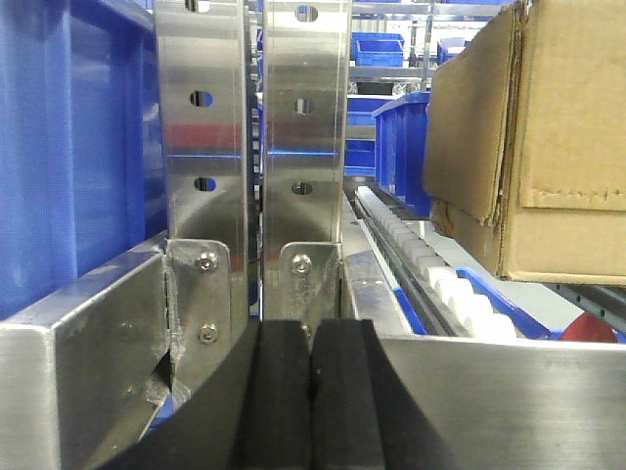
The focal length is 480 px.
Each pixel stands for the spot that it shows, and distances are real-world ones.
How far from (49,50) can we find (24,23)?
0.063ft

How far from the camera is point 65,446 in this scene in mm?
179

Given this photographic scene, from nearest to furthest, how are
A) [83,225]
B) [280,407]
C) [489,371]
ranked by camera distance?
1. [280,407]
2. [489,371]
3. [83,225]

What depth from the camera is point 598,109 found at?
0.984 ft

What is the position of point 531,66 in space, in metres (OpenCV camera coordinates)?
(0.146, -0.094, 0.309)

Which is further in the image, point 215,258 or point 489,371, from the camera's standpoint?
point 215,258

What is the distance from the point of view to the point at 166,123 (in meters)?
0.270

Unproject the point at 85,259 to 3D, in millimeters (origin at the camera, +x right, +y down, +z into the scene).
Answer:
(-121, 26, 271)

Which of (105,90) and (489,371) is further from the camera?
(105,90)

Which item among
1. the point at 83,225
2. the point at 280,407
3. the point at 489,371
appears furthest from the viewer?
the point at 83,225

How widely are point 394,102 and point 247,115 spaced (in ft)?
1.860

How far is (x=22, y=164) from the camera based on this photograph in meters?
0.217

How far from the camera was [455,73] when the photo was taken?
481 millimetres

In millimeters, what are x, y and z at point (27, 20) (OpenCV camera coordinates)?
(-115, -82, 205)

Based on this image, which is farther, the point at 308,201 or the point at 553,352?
the point at 308,201

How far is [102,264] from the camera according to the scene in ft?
0.961

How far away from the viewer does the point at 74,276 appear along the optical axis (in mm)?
258

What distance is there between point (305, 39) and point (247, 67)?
3.4 cm

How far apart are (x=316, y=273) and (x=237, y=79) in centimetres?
12.1

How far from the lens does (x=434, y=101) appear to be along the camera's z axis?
56.2 cm

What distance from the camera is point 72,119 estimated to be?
233mm

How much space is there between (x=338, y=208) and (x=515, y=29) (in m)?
0.188

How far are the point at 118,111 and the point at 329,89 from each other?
127 mm
